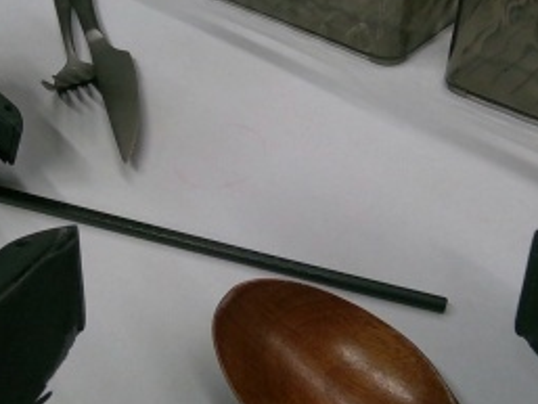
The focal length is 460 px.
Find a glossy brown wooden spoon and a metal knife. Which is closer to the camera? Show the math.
Glossy brown wooden spoon: pixel (340, 390), depth ≈ 10.8 cm
Metal knife: pixel (114, 61), depth ≈ 24.5 cm
Depths: 10.8 < 24.5
Closer to the camera: glossy brown wooden spoon
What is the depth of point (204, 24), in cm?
27.0
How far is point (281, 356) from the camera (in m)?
0.11
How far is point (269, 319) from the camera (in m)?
0.12
